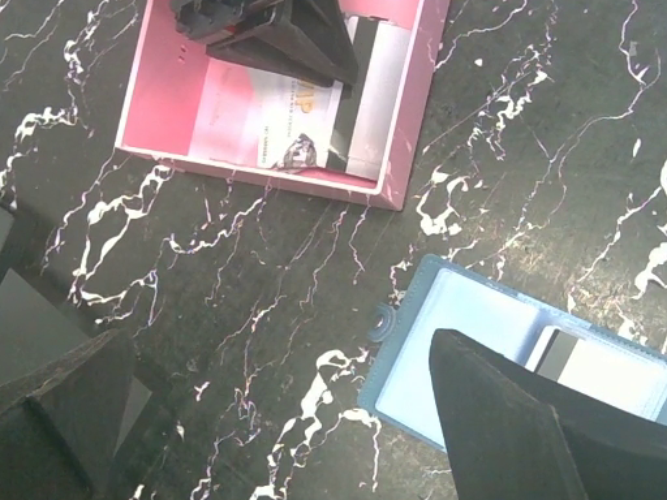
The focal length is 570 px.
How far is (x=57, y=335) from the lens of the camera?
39.8 centimetres

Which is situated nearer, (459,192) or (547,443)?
(547,443)

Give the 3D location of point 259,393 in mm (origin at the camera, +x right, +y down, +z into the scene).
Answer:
(-51, 98, 379)

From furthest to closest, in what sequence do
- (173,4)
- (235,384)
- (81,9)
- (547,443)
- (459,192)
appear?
(81,9) > (235,384) > (459,192) > (173,4) > (547,443)

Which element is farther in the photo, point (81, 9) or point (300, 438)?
point (81, 9)

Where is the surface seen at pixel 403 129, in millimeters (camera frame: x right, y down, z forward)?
(39, -69, 329)

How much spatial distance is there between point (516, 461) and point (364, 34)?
321 mm

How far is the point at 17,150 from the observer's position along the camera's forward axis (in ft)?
1.49

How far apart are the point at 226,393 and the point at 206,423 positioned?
0.087ft

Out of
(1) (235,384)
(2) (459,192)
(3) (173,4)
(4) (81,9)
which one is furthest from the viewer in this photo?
(4) (81,9)

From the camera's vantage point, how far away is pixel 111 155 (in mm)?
428

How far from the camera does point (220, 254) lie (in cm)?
39.5

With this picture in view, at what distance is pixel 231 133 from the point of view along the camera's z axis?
1.270 feet

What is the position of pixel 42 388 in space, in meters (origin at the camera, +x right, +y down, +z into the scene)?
(-0.051, 0.024, 0.094)

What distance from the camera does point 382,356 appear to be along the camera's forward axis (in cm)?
34.9

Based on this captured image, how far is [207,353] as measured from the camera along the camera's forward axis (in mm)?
392

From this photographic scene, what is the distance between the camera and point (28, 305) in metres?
0.41

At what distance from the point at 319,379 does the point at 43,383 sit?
0.28 metres

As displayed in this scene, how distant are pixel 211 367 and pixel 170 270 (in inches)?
3.06

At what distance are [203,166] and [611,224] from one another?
0.24 metres

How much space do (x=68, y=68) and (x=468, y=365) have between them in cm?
44.3

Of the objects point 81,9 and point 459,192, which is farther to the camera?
point 81,9

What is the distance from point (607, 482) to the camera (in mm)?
69
